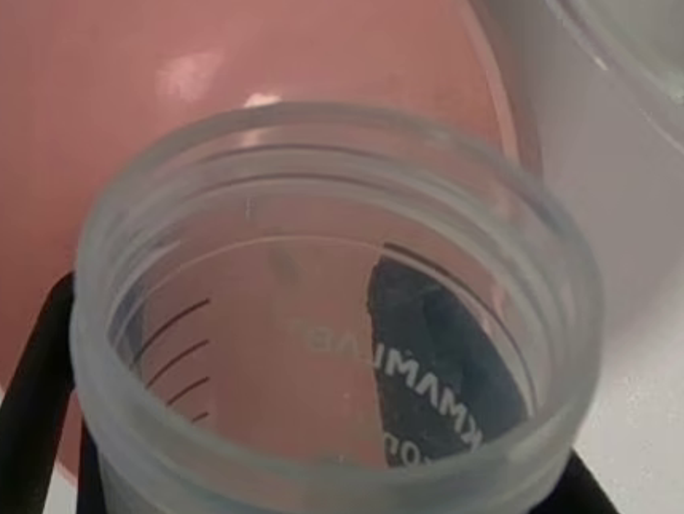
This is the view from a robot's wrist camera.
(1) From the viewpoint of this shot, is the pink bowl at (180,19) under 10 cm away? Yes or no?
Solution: No.
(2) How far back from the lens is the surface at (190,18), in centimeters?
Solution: Close to 26.7 cm.
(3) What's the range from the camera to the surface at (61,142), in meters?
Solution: Maybe 0.269 m.
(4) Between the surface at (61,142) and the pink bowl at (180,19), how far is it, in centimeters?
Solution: It comes to 4.5 cm.
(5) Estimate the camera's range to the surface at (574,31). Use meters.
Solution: The depth is 0.258 m.
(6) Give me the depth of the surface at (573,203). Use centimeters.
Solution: The surface at (573,203) sits about 26.5 cm away.
